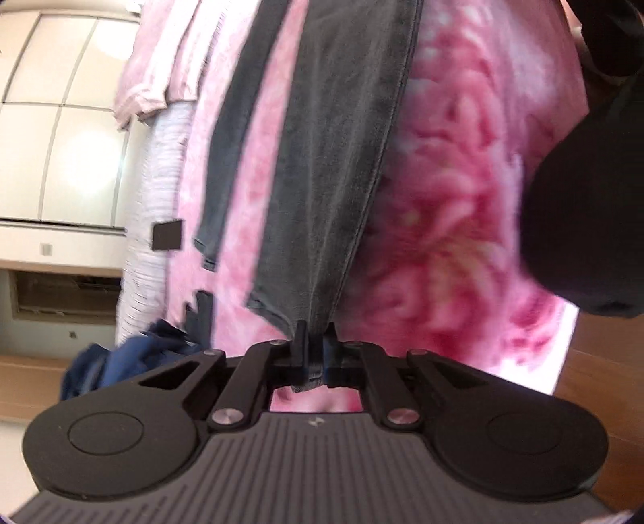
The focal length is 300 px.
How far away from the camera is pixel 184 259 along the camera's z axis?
2.108 ft

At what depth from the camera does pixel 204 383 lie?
3.01 inches

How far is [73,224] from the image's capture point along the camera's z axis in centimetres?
159.9

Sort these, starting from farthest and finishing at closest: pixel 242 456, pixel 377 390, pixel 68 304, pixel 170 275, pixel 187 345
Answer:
pixel 68 304
pixel 170 275
pixel 187 345
pixel 377 390
pixel 242 456

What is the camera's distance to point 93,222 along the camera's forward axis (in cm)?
169.2

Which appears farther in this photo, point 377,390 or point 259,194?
point 259,194

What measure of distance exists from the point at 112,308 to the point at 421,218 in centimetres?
346.1

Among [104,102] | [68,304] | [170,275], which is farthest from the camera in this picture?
[68,304]

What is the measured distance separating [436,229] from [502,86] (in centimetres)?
9.3

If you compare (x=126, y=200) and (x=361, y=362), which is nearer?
(x=361, y=362)

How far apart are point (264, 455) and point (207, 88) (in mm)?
846

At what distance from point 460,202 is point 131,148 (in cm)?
229.4

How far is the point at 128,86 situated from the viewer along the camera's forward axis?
693 mm

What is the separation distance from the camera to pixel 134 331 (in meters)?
0.751

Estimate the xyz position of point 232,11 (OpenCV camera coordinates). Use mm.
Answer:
(-265, -761, 656)

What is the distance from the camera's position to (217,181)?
1.344 ft

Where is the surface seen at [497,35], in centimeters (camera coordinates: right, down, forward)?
(10.3, -13.1, 11.4)

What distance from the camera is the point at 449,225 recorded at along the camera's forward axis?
140 millimetres

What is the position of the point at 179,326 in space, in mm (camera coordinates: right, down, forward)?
(-337, 154, 665)

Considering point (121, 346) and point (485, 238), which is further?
point (121, 346)

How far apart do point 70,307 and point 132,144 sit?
6.144 feet

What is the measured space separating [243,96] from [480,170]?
13.90 inches

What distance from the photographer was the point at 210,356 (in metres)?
0.093
